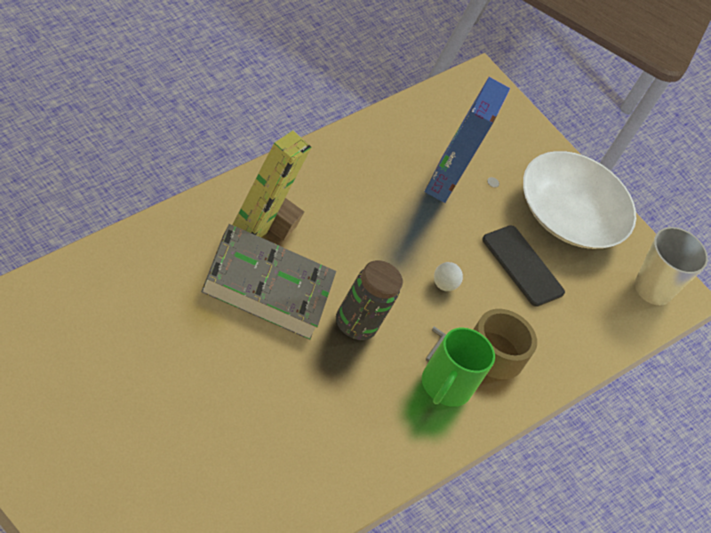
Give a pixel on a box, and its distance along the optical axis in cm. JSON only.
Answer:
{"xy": [272, 184], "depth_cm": 361.0}

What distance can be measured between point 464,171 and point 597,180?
11.05 inches

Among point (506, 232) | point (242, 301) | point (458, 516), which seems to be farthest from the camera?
point (458, 516)

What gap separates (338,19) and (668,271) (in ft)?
5.274

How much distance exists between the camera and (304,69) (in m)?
5.161

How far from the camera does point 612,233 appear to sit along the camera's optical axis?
3.970 m

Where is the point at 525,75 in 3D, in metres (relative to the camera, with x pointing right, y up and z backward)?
(0.359, 0.402, -5.390)

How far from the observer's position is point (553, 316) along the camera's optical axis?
12.581 feet

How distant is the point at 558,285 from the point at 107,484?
0.855m

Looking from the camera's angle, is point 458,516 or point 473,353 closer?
point 473,353

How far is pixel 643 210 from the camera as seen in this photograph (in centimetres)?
526.0

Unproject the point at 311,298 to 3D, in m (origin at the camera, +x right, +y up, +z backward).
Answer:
(-0.063, -0.046, -3.642)

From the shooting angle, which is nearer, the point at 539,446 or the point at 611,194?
the point at 611,194

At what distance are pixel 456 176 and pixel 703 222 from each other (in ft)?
5.100

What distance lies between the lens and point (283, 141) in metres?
3.575

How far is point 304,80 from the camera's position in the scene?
5142 mm

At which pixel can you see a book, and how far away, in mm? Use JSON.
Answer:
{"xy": [269, 282], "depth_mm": 3633}

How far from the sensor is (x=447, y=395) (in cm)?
363.3

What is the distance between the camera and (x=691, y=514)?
4787 millimetres
